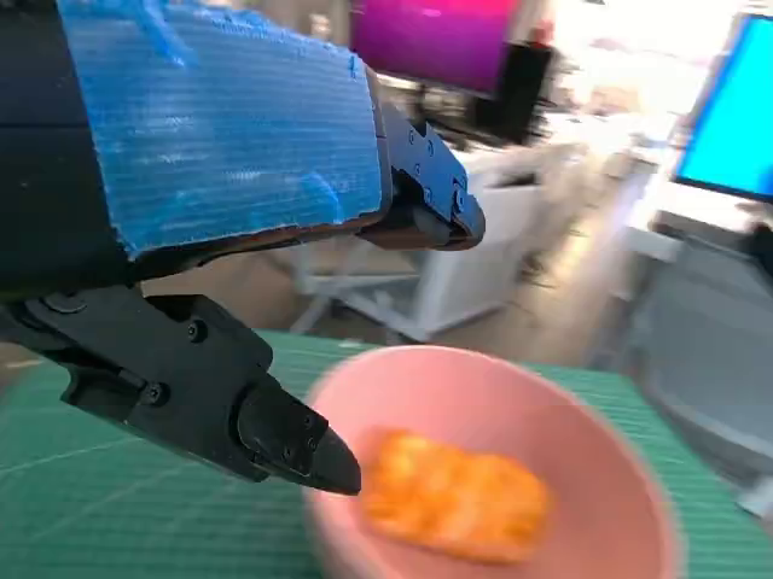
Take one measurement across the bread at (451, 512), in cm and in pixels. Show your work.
Actual size ~ 5.7 cm
Edges: (442, 551), (466, 453)
Size in pixels = sqrt((466 - 442)**2 + (551 - 453)**2) = 101 px
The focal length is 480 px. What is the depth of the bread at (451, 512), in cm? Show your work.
Distance from the camera = focal length * actual size / size in pixels = 480 * 5.7 / 101 = 27.1 cm
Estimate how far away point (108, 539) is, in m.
0.256
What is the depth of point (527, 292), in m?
2.331
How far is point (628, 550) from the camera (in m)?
0.240
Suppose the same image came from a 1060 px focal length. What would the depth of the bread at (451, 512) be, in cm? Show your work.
Distance from the camera = focal length * actual size / size in pixels = 1060 * 5.7 / 101 = 59.8 cm
